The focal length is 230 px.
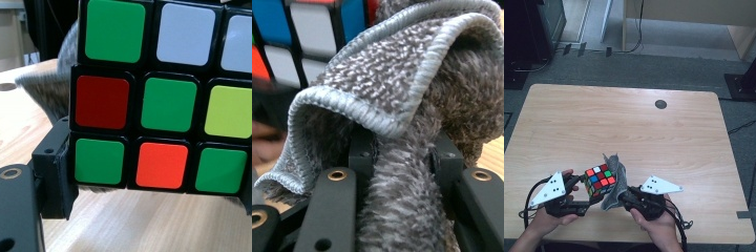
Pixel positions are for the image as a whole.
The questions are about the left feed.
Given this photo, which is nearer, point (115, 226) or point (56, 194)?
point (56, 194)

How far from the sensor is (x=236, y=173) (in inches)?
3.17

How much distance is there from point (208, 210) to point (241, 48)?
0.718 ft

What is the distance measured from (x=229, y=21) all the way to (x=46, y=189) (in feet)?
0.254

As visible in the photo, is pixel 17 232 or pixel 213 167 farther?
pixel 213 167

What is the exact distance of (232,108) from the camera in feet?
0.244

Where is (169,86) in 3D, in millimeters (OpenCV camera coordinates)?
(14, -13, 72)

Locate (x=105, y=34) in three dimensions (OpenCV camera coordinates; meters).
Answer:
(-0.006, -0.027, 0.068)

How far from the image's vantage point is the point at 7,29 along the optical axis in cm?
163.2

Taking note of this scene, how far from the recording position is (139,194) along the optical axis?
0.845ft

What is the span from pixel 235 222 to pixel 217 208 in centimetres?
2.2

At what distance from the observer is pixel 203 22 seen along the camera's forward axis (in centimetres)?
6.7

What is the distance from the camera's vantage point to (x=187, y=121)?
0.076 m

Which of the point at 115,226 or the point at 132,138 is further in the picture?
the point at 115,226

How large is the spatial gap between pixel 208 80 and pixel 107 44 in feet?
0.110

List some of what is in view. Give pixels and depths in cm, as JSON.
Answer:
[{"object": "cube", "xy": [169, 100], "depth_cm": 7.4}]

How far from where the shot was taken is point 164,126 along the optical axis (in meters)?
0.077

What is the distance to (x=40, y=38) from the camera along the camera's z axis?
1.436 meters
